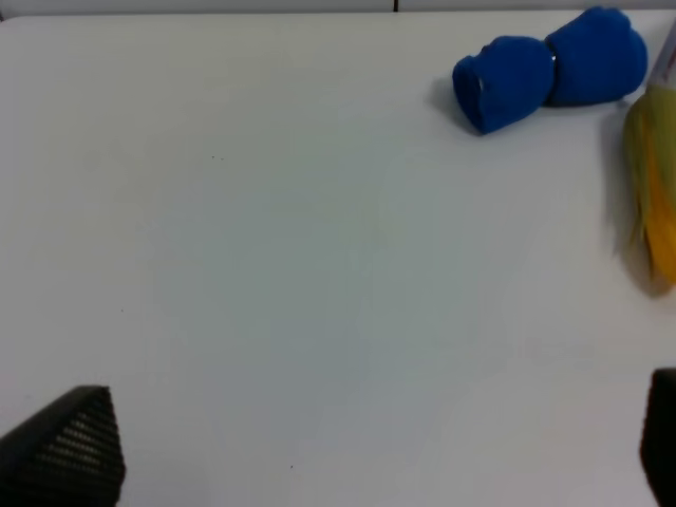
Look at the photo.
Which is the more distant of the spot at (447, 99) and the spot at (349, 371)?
spot at (447, 99)
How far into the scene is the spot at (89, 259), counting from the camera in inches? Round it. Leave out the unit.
18
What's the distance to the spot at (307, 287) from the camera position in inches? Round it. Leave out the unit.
18
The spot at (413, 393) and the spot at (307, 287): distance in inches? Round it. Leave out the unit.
4
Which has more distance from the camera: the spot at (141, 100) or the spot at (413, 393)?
spot at (141, 100)
